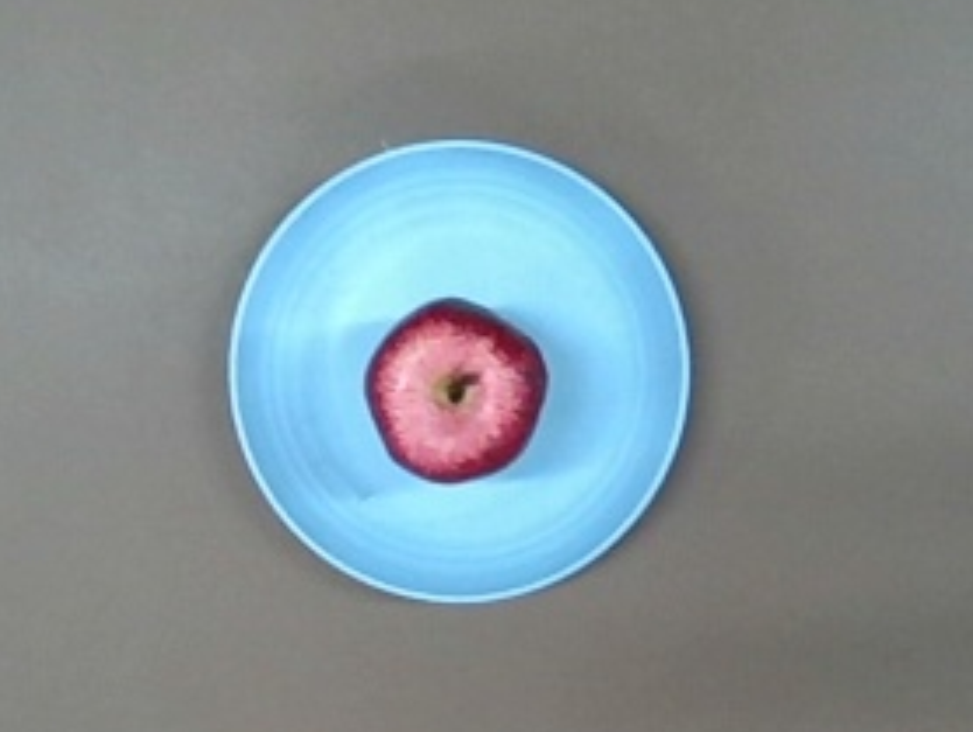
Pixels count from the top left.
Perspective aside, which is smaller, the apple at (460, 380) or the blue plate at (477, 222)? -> apple
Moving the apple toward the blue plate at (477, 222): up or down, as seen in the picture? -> up
